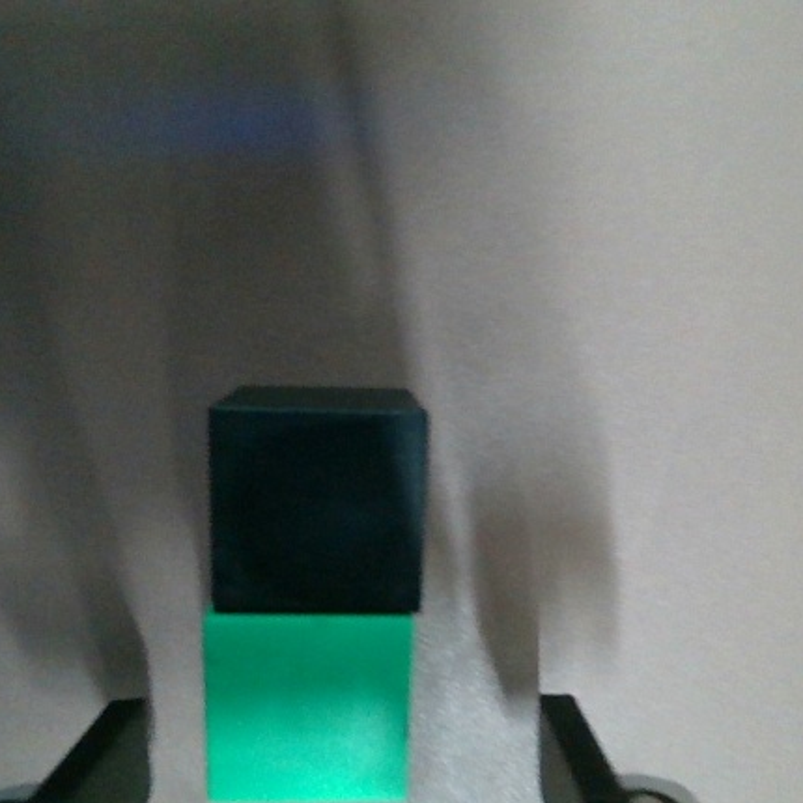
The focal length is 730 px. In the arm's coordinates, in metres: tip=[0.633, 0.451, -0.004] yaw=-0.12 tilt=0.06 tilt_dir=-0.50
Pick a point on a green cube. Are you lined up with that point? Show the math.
Green cube: pixel (307, 710)
Spot straight below the gripper: (343, 714)
Offset right in the image ~ -0.005 m
Offset up in the image ~ 0.019 m
Image right, in the arm's axes = (cos(yaw), sin(yaw)) = (cos(-0.12), sin(-0.12)) = (0.993, -0.120)
Image up, in the arm's axes = (-sin(yaw), cos(yaw)) = (0.120, 0.993)
Move = offset right * image right + offset up * image up = -0.005 * (0.993, -0.120) + 0.019 * (0.120, 0.993) = (-0.003, 0.019) m
Goal = tip + move = (0.633, 0.451) + (-0.003, 0.019) = (0.630, 0.470) m
Distance to move = sqrt((-0.003)**2 + 0.019**2) = 0.019 m
Lined up (within 0.02 m)? 0.019 < 0.02, so yes
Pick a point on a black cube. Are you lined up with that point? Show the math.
Black cube: pixel (318, 495)
Spot straight below the gripper: (343, 714)
Offset right in the image ~ -0.002 m
Offset up in the image ~ 0.058 m
Image right, in the arm's axes = (cos(yaw), sin(yaw)) = (cos(-0.12), sin(-0.12)) = (0.993, -0.120)
Image up, in the arm's axes = (-sin(yaw), cos(yaw)) = (0.120, 0.993)
Move = offset right * image right + offset up * image up = -0.002 * (0.993, -0.120) + 0.058 * (0.120, 0.993) = (0.005, 0.058) m
Goal = tip + move = (0.633, 0.451) + (0.005, 0.058) = (0.638, 0.509) m
Distance to move = sqrt(0.005**2 + 0.058**2) = 0.058 m
Lined up (within 0.02 m)? 0.058 >= 0.02, so no
